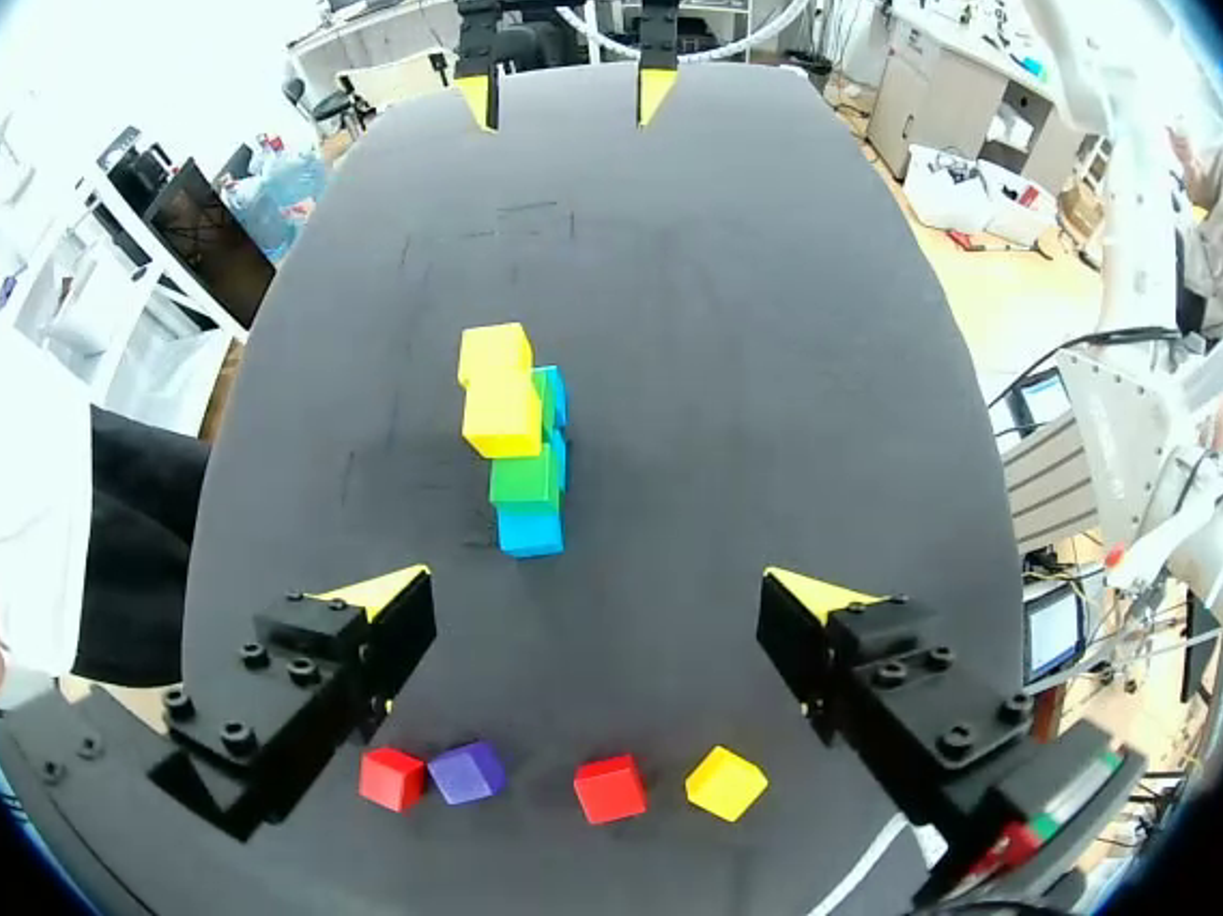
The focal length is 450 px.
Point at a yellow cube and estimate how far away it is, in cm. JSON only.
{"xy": [499, 347], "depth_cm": 21.9}
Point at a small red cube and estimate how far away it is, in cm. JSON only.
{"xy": [609, 788], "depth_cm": 17.1}
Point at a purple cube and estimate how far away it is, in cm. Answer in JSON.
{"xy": [467, 775], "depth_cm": 17.6}
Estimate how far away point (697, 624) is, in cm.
23.2
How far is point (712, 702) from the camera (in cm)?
21.0
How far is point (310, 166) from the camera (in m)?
1.450
